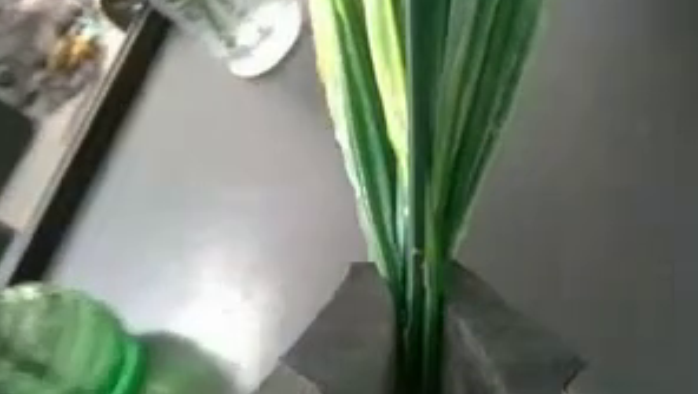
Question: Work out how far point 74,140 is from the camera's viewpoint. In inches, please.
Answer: Maybe 24.2 inches.

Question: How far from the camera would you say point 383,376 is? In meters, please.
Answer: About 0.073 meters from the camera.

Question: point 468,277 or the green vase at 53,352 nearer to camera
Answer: Going with point 468,277.

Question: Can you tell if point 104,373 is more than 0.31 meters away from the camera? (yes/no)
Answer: Yes

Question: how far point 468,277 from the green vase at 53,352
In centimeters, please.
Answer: Best guess: 36.1 centimeters.

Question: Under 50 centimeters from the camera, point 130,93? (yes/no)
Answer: No

